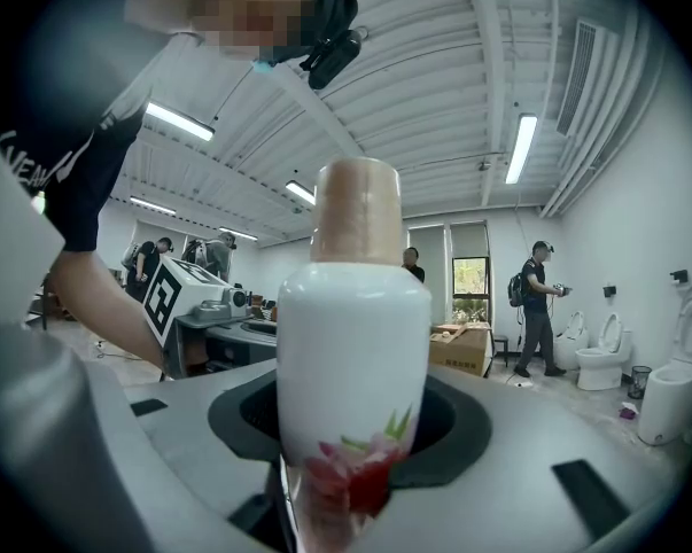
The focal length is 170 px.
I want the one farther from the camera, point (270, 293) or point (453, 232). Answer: point (270, 293)
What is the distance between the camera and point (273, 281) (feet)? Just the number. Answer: 17.4
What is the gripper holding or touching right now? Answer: It appears to be holding a white bottle with a pinkish-beige cap and a flower design.
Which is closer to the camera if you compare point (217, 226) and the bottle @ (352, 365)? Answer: bottle @ (352, 365)
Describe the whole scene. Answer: A white bottle with a pinkish-beige cap stands upright in the foreground between grey gripper parts, and a person in a dark shirt leans in on the left. Behind it is a bright room with white walls, a ribbed ceiling and strip lights, where several other people are standing. White toilets are on the right, and a cardboard box sits near a window.
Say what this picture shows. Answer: A wide-angle view shows a white bottle with a flower design at a gripper, with several people and some toilets in a room behind it.
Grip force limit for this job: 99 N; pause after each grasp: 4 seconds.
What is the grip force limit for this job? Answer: The grip force limit is 99 N.
